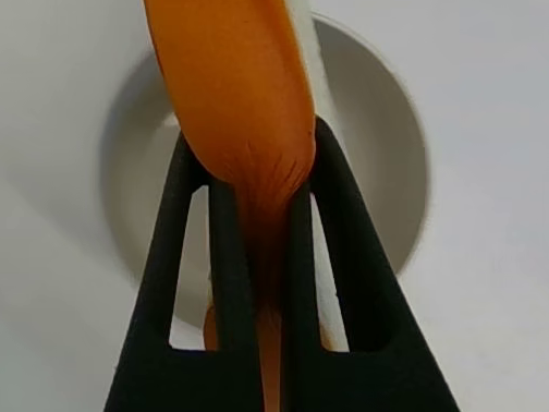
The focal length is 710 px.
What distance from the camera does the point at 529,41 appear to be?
336 mm

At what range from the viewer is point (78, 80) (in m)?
0.29

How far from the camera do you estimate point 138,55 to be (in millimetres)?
298

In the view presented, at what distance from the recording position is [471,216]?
0.33 meters

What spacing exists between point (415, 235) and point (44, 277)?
0.15 meters

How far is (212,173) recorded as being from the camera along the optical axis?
11.7cm

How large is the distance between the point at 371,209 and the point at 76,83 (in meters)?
0.13

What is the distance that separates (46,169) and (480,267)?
19.2cm

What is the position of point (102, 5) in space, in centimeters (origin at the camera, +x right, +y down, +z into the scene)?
(-7.4, -8.6, 29.5)

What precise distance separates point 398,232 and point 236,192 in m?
0.15

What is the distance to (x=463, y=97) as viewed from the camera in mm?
328

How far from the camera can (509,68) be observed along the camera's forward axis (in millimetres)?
333

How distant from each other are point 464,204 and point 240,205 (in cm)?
22.5

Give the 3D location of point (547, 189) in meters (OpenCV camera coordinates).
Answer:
(0.120, -0.008, 0.334)

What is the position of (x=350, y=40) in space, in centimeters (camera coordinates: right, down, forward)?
(2.6, -5.9, 25.4)

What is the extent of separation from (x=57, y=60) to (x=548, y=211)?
22.6 cm

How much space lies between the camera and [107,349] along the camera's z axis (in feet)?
0.95

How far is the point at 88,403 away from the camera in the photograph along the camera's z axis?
286 mm
